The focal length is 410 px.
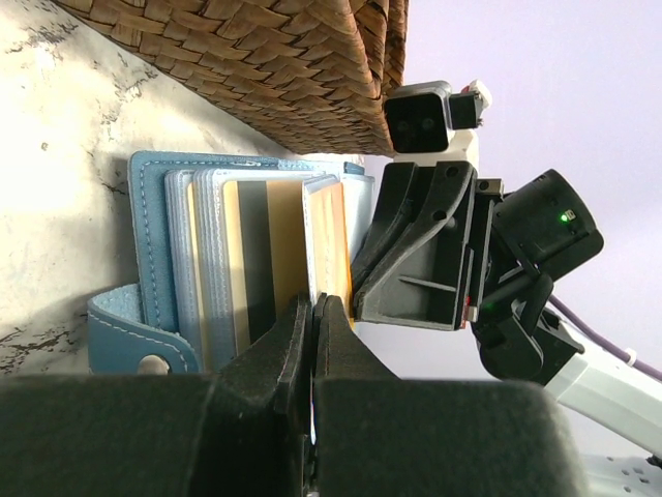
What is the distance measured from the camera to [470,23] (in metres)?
0.722

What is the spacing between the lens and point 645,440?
32.6 cm

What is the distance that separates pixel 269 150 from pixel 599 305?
2.102 feet

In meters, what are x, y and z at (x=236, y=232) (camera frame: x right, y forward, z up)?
(-0.031, 0.128, 0.007)

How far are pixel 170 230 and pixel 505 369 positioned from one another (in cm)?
27.5

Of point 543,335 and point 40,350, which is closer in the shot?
point 40,350

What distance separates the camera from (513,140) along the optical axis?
0.699 m

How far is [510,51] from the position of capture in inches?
27.78

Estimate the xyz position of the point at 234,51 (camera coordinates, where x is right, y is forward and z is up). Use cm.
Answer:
(-3.1, 12.4, 6.2)

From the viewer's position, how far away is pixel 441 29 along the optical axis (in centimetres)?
73.2

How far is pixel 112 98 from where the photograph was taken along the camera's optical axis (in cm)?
12.7

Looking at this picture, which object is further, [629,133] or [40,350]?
[629,133]

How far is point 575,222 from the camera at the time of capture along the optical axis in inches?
11.16

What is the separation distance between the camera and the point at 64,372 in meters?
0.117

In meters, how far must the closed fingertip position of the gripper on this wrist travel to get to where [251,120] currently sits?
0.109

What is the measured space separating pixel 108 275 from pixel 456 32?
0.778 metres

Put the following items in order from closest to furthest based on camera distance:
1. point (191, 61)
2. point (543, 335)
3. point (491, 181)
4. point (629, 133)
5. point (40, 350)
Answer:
1. point (40, 350)
2. point (191, 61)
3. point (491, 181)
4. point (543, 335)
5. point (629, 133)

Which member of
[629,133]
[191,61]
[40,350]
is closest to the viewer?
[40,350]

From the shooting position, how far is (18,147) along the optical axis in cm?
9.9

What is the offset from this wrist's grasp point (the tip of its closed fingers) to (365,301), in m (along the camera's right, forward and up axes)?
(0.021, 0.036, -0.003)

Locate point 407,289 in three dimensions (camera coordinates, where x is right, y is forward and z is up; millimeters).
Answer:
(39, 218, -19)

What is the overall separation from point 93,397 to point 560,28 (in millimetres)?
870

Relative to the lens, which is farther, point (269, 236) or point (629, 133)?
point (629, 133)

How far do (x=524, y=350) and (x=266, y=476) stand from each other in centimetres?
28.8

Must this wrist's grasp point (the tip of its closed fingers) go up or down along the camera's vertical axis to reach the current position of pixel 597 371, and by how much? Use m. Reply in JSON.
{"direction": "down", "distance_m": 0.073}

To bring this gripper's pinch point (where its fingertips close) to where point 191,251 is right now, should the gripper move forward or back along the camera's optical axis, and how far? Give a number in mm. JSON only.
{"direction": "back", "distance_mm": 26}

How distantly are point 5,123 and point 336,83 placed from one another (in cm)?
9.6
